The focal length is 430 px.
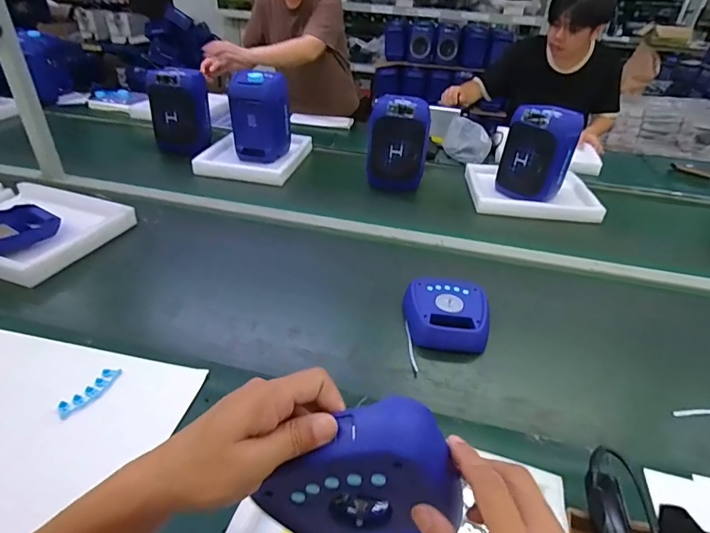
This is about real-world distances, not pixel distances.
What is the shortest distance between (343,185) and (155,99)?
2.184 ft

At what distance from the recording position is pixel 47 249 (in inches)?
35.70

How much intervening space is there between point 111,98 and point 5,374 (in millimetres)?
1654

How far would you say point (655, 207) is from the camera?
130.6 cm

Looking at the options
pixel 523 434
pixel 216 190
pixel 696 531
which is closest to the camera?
pixel 696 531

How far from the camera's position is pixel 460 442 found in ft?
1.09

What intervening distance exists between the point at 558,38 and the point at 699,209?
0.72 m

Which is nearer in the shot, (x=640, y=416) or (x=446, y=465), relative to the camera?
(x=446, y=465)

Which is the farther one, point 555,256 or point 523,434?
point 555,256

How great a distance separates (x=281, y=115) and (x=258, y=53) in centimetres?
23.9

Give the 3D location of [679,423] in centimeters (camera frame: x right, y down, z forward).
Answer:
(50.4, 24.3, 65.7)

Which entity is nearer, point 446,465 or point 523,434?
point 446,465

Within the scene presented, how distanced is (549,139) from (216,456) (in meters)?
1.12

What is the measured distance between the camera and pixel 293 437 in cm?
30.7

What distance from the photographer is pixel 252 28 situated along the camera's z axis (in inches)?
65.65

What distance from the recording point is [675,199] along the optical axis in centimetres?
129.0

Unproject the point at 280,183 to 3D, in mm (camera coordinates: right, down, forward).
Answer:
(-220, -244, 1259)

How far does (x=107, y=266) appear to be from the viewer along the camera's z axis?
3.202 ft

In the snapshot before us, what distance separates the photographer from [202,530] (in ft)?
1.53

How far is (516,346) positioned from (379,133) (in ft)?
2.36

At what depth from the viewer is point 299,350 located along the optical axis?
744mm

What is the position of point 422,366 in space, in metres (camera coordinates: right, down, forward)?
(0.116, 0.171, 0.727)

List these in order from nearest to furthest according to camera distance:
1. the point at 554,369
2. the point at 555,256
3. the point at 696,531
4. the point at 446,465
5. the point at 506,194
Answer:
the point at 446,465, the point at 696,531, the point at 554,369, the point at 555,256, the point at 506,194
